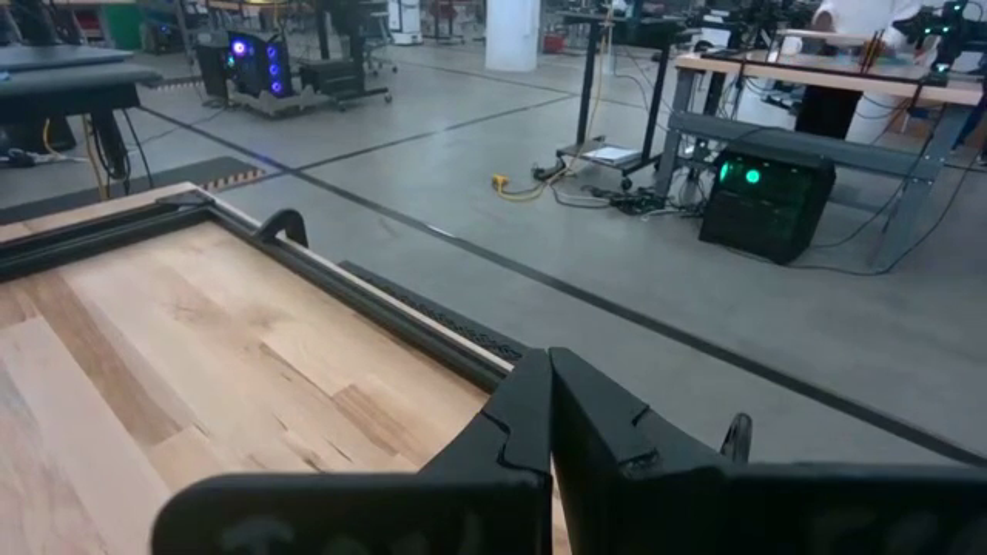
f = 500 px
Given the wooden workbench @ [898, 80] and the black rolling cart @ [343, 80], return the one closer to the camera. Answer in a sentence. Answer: For the wooden workbench @ [898, 80] versus the black rolling cart @ [343, 80], closer to the camera is the wooden workbench.
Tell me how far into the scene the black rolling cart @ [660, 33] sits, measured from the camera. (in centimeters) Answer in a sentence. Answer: The distance between the lens and the black rolling cart @ [660, 33] is 279.2 cm.
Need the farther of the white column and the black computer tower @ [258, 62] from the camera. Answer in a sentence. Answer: Of the two, the white column and the black computer tower @ [258, 62], the farther is the white column.
